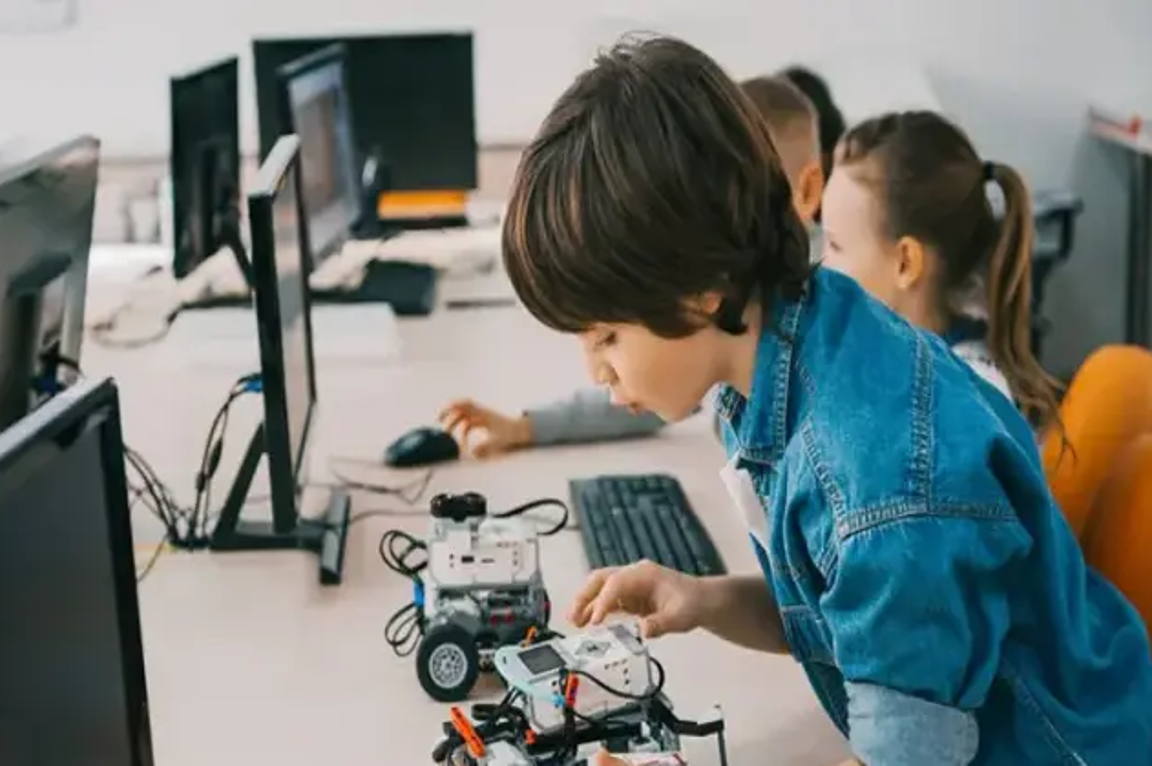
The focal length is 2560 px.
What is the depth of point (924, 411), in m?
1.796
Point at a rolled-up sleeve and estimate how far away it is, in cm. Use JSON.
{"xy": [921, 641], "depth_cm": 175.7}
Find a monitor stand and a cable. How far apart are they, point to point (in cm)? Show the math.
Monitor stand: at (272, 540), depth ~ 238.5 cm
Cable: at (214, 462), depth ~ 250.8 cm
Offset across the image ~ 9.8 cm
Depth offset = 250.8 - 238.5 = 12.3 cm
Distance = sqrt(offset across the image**2 + depth offset**2) = sqrt(9.8**2 + 12.3**2) = 15.7 cm
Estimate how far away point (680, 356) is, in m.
1.861
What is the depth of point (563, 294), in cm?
184.3
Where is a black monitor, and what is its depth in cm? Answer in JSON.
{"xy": [283, 380], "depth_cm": 220.0}
